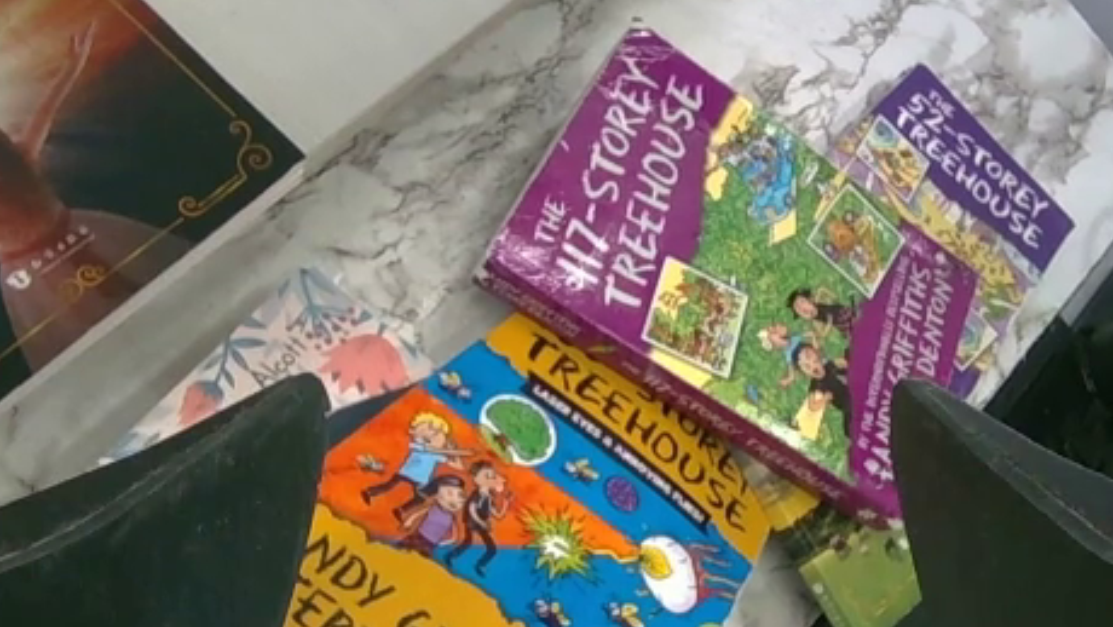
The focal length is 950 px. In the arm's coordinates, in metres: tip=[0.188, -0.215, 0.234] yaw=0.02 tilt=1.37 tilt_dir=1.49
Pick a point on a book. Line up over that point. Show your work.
Book: pixel (681, 233)
Spot straight below the gripper: (393, 562)
Gap right in the image ~ 0.101 m
Gap up in the image ~ 0.140 m
Image right, in the arm's axes = (cos(yaw), sin(yaw)) = (cos(0.02), sin(0.02)) = (1.000, 0.020)
Image up, in the arm's axes = (-sin(yaw), cos(yaw)) = (-0.020, 1.000)
Move = gap right * image right + gap up * image up = 0.101 * (1.000, 0.020) + 0.140 * (-0.020, 1.000) = (0.098, 0.142) m
Target = tip + move = (0.188, -0.215) + (0.098, 0.142) = (0.286, -0.073) m
Distance to move = sqrt(0.098**2 + 0.142**2) = 0.173 m
Lined up before the move (within 0.02 m)? 0.173 >= 0.02, so no
